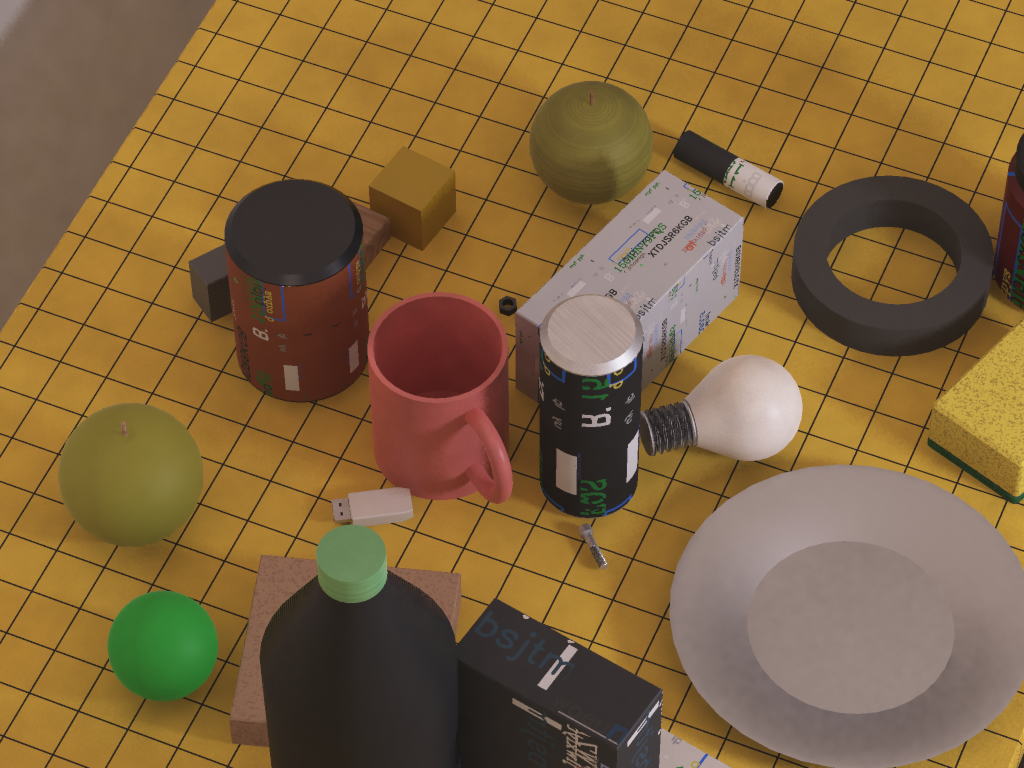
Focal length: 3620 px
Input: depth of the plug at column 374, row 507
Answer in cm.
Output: Relative to the camera, the plug at column 374, row 507 sits at a depth of 194 cm.
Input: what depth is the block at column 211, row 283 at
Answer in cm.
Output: Along the camera's viewing axis, the block at column 211, row 283 is 200 cm out.
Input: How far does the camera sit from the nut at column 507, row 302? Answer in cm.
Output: The nut at column 507, row 302 is at a depth of 203 cm.
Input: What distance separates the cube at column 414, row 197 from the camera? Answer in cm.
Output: The camera is separated from the cube at column 414, row 197 by 203 cm.
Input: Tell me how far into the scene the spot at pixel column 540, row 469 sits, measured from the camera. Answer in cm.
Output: Seen from the camera, the spot at pixel column 540, row 469 lies at a depth of 194 cm.
